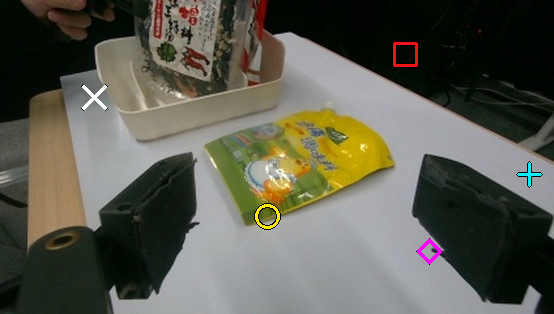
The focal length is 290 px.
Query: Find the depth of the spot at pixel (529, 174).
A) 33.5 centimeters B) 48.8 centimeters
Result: A
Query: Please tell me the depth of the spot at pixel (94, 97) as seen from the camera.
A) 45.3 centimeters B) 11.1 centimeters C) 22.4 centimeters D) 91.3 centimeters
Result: A
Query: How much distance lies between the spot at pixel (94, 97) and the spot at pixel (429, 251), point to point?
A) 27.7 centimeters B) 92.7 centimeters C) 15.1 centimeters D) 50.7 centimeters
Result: D
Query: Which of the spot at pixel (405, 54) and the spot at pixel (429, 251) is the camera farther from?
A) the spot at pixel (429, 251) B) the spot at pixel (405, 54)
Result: B
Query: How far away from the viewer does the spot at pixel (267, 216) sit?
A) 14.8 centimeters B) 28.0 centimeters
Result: B
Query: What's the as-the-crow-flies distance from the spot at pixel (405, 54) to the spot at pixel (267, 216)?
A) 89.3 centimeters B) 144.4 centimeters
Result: B
